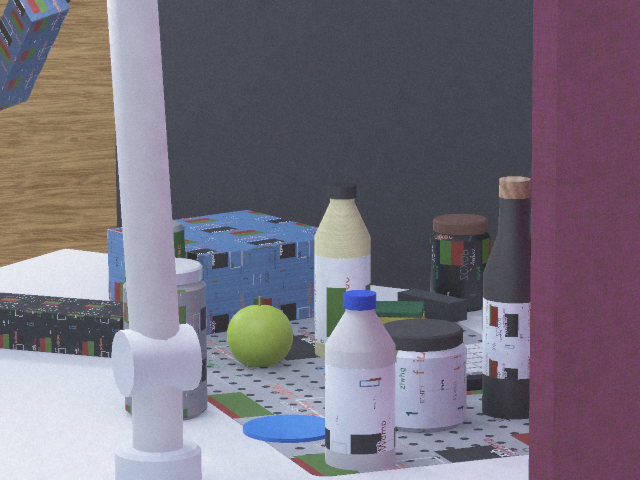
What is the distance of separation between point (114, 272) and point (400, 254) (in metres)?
0.414

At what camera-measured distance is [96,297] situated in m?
3.374

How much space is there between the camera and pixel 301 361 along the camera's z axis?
10.033 feet

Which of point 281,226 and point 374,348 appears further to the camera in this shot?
point 281,226

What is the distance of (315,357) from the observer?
3076 mm

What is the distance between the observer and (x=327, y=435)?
8.719ft

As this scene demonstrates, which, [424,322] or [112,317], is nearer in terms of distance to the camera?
[424,322]

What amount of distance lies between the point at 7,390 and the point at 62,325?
16.6cm

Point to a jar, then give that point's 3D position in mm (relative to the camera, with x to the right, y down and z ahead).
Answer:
(460, 257), at (158, 20, 3270)

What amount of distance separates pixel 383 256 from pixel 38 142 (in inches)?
71.01

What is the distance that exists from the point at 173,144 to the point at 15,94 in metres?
0.741

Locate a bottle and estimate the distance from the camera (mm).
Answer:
[508,307], 2798 mm

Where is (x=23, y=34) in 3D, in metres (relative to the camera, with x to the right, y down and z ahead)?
(-0.291, -0.201, 2.854)

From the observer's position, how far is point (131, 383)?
100.46 inches

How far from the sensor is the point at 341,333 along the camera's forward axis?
263.4cm

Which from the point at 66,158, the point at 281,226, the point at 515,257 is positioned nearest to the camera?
the point at 515,257

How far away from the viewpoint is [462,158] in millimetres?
3493

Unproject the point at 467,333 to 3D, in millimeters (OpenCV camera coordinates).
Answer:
(161, 102, 3183)

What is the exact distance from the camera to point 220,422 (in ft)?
9.232
